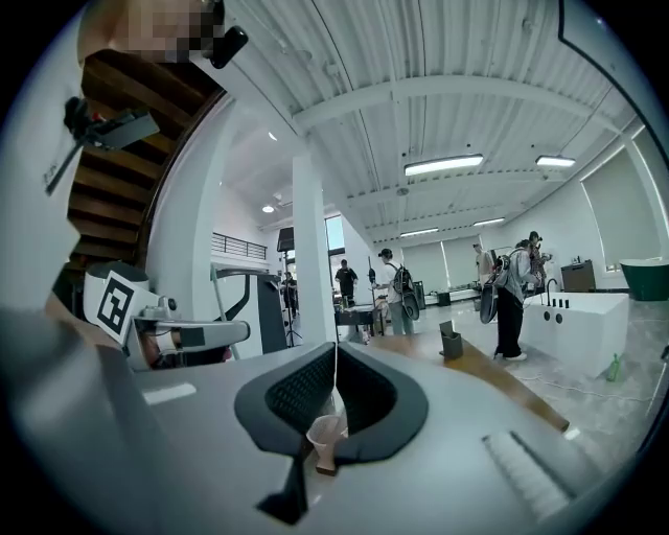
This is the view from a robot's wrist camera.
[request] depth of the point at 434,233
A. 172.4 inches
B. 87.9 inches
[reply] A
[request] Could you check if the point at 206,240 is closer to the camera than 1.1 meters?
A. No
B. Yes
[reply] B
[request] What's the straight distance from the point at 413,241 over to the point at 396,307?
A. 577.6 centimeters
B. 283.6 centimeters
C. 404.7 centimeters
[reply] B
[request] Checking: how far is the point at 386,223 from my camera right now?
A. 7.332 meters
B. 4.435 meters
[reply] B
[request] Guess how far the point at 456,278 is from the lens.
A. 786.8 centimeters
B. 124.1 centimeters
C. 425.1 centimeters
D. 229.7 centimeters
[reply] C
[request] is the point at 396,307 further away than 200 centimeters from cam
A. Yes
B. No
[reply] A
